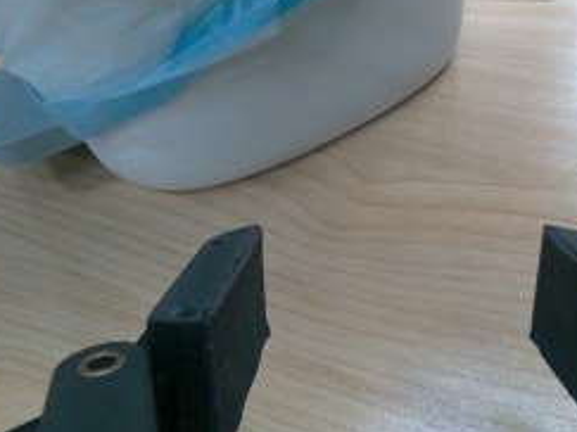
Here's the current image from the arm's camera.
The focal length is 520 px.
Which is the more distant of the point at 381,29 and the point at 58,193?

the point at 58,193

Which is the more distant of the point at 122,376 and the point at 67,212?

the point at 67,212

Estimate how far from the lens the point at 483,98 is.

0.211 m

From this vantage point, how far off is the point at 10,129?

0.202 m

